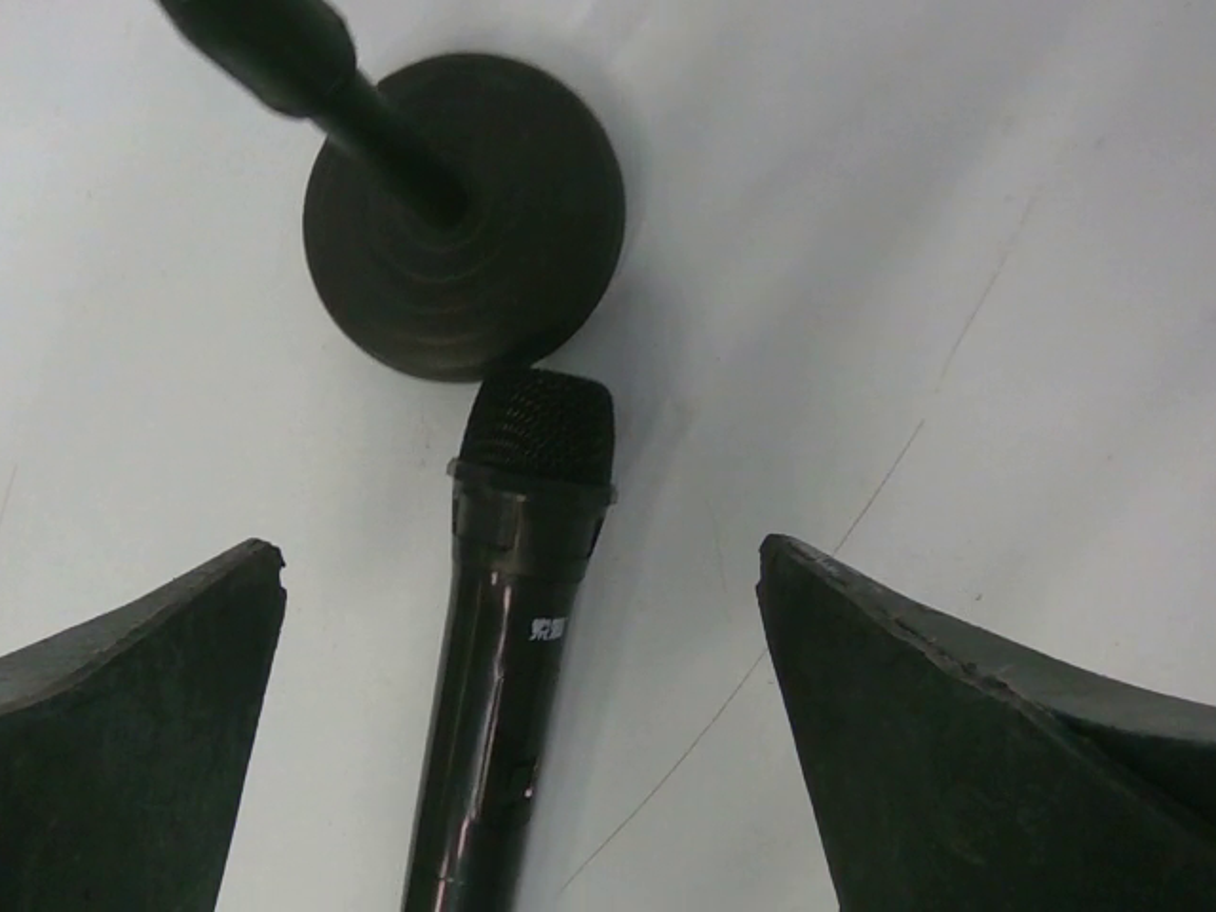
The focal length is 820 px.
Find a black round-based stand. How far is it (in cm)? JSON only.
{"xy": [466, 295], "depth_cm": 26.3}
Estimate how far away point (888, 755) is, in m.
0.098
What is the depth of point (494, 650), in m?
0.234
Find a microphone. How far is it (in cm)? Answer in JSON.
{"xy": [534, 493], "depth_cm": 22.3}
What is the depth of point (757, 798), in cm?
24.8
